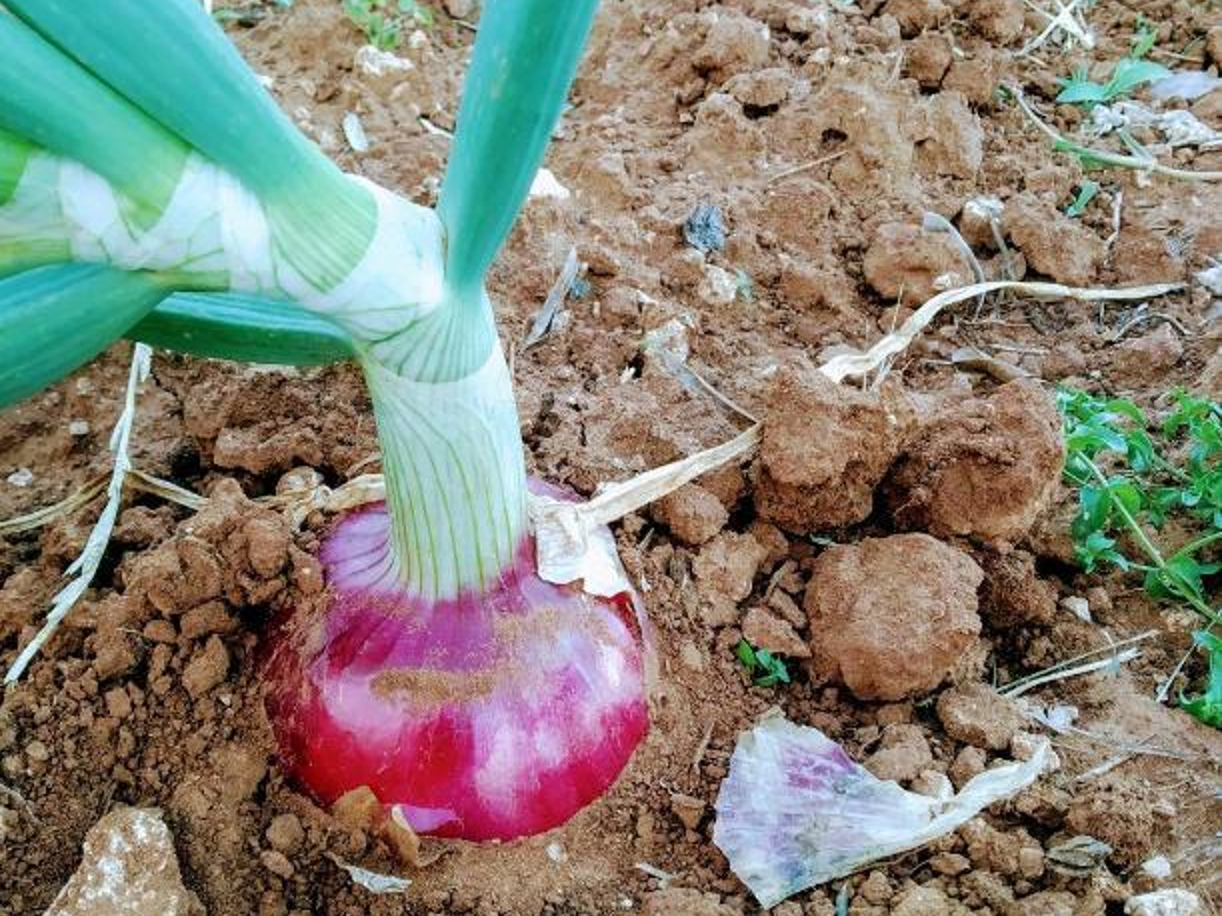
[request] The twig on soil at (965, 297) — how long is it?
[A] 19.3 cm
[B] 9.4 cm
[reply] B
[request] What's the grasp width for the onion neck?
[A] 2.7 cm
[B] 1.4 cm
[C] 10.3 cm
[D] 5.3 cm
[reply] A
[request] Between the twig on soil at (965, 297) and the onion neck at (449, 449), what's the distance?
[A] 37.1 cm
[B] 69.9 cm
[C] 19.7 cm
[reply] C
